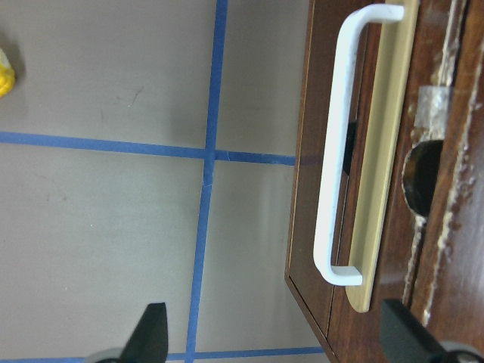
Left or right of the claw is the white handle at pixel 380,13? Reply in plain English.
I'd say right.
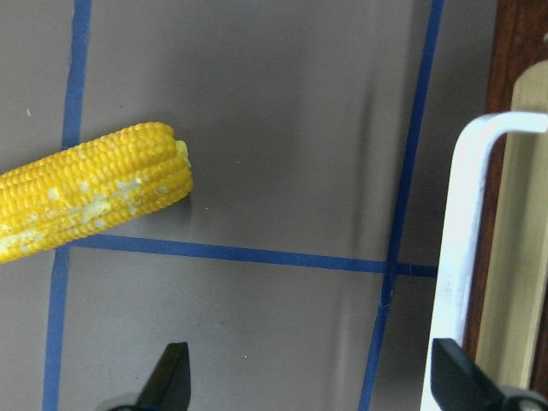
Left or right of the claw is the corn at pixel 126,175? Reply in plain English.
I'd say left.
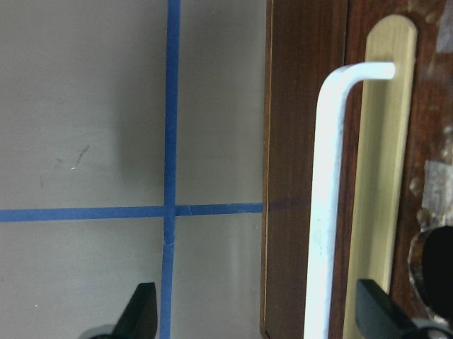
Left or right of the claw is the white handle at pixel 335,88? Reply in plain English.
I'd say right.
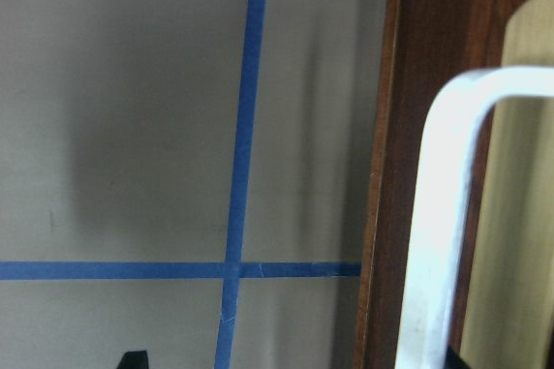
Left or right of the claw is the white handle at pixel 461,106? Reply in plain English.
I'd say right.
